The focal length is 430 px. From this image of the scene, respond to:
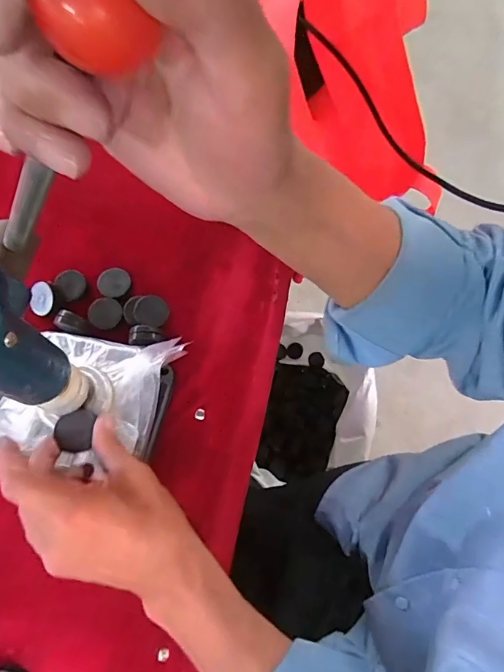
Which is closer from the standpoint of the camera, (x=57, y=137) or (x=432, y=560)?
(x=57, y=137)

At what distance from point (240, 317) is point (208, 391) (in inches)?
3.13

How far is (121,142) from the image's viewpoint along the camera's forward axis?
187mm

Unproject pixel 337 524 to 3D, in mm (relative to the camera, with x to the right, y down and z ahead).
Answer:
(97, 216, 497)

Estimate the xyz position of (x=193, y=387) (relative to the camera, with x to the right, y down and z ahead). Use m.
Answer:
(-0.057, 0.050, 0.418)

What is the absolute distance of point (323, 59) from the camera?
0.434m

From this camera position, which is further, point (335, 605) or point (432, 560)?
point (335, 605)

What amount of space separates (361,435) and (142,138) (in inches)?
24.86

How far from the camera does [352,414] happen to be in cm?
74.4

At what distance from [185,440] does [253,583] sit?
176 mm

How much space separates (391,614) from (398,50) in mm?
513

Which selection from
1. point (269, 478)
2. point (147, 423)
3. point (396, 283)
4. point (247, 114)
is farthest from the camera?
point (269, 478)

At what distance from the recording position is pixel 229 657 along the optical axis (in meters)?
0.269

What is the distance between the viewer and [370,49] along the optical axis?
15.76 inches

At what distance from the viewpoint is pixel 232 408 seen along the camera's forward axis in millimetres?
422

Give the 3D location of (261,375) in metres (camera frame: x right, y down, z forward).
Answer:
(0.010, 0.040, 0.434)

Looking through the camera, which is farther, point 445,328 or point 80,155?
point 445,328

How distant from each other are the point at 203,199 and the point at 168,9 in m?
0.086

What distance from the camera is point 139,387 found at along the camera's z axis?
368 millimetres

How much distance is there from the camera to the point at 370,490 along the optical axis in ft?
1.677

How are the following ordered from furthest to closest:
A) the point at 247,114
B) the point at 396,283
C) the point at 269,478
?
the point at 269,478 > the point at 396,283 > the point at 247,114

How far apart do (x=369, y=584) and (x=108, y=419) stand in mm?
327

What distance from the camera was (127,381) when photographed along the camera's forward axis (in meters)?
0.373
